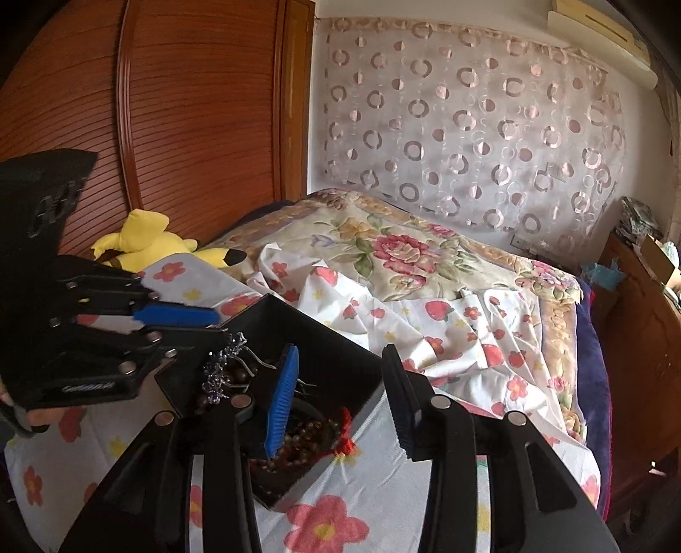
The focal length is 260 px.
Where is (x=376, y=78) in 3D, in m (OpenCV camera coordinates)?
(0.264, -1.469, 1.410)

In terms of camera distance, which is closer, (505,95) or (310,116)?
(505,95)

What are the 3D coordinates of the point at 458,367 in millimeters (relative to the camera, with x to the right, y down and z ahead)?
(245, 166, 485)

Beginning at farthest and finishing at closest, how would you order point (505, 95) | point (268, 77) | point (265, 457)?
point (505, 95) → point (268, 77) → point (265, 457)

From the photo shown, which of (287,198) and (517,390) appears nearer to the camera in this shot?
(517,390)

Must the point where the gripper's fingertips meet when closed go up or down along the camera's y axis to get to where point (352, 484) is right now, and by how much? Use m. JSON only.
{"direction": "down", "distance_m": 0.107}

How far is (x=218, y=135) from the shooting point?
79.0cm

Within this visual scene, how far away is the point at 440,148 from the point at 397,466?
71.84 inches

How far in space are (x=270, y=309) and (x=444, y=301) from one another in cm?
60.7

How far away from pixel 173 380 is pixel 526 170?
1.91m

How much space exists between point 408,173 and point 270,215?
1158mm

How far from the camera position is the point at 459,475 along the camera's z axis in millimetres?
47

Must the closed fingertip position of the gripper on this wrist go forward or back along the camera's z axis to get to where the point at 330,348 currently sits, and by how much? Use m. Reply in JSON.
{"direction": "forward", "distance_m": 0.068}

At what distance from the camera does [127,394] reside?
0.08m

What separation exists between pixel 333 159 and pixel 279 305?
6.646ft

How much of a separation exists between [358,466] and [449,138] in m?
1.83

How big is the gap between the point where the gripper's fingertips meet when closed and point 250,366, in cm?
9.5

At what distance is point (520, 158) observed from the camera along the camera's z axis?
123.5 centimetres

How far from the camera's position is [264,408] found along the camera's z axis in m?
0.08

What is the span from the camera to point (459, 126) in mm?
1347

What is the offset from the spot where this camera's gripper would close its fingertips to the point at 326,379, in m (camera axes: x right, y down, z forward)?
(-0.012, 0.040, 0.078)

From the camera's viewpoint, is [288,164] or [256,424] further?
[288,164]

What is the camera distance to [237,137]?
868 mm

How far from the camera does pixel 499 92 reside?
106.2 cm

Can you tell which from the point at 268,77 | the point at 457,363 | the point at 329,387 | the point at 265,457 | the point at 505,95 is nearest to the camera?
the point at 265,457

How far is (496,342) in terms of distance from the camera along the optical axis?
0.58 meters

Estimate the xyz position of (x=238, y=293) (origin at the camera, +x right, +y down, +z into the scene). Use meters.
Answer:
(-0.126, 0.008, 0.311)
